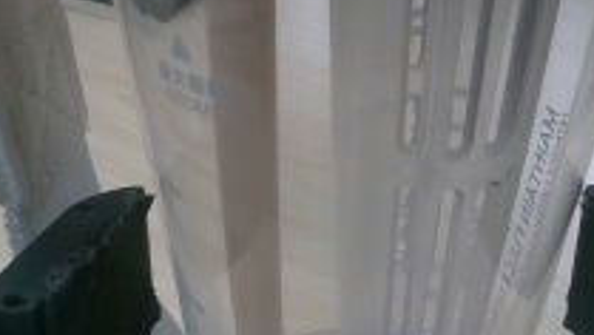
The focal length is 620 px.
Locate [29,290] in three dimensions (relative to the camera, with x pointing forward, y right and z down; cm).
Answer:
(6.6, -2.8, 1.3)

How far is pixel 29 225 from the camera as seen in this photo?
76 millimetres

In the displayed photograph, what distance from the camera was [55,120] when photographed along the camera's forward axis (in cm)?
9.4

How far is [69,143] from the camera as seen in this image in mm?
83

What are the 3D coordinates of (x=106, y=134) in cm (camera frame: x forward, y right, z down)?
(29.5, -9.0, -1.5)

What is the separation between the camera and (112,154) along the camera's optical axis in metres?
0.281

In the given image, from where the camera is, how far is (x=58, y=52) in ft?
0.284

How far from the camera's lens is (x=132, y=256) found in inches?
3.37

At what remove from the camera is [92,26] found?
0.406 m

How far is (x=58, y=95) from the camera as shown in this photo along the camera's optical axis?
92mm

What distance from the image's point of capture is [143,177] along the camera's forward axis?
0.266 meters
